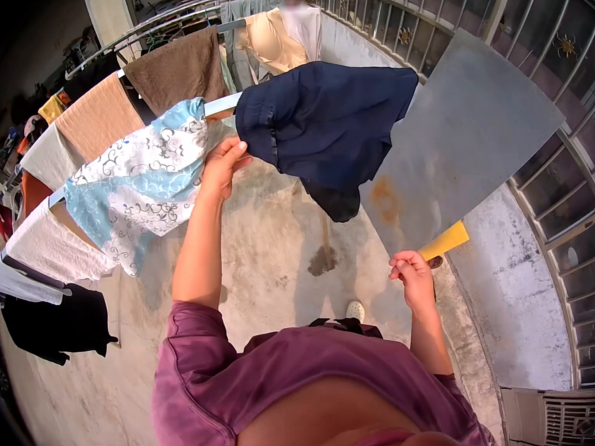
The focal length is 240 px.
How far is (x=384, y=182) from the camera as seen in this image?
4.431ft

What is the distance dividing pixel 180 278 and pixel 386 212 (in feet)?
4.17

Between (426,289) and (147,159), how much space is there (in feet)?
1.73

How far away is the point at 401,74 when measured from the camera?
0.36 meters

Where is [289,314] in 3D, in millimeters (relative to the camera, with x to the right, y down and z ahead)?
(-53, 537, 1320)

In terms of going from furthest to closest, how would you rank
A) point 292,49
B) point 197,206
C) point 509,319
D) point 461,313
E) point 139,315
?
1. point 139,315
2. point 461,313
3. point 509,319
4. point 292,49
5. point 197,206

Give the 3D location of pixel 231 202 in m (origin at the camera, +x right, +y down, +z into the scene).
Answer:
(-0.466, -0.144, 1.625)

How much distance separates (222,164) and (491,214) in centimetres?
114.2

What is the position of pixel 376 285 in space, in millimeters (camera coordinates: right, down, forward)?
(488, 391, 1382)

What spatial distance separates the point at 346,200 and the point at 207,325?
18.48 inches

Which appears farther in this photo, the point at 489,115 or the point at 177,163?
the point at 489,115

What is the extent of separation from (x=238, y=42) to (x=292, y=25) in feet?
0.63

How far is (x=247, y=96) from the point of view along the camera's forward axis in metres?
0.32

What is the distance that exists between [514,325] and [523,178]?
29.83 inches

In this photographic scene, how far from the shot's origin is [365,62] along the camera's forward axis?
4.447 ft

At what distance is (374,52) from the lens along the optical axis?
3.914ft

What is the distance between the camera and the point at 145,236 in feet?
1.67

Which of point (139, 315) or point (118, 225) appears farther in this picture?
point (139, 315)

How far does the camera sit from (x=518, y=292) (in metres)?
0.73

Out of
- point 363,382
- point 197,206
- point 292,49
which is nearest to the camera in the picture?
point 363,382

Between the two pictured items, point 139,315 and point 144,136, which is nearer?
point 144,136

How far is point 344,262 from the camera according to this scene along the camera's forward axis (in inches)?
55.41

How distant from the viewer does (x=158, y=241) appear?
63.14 inches
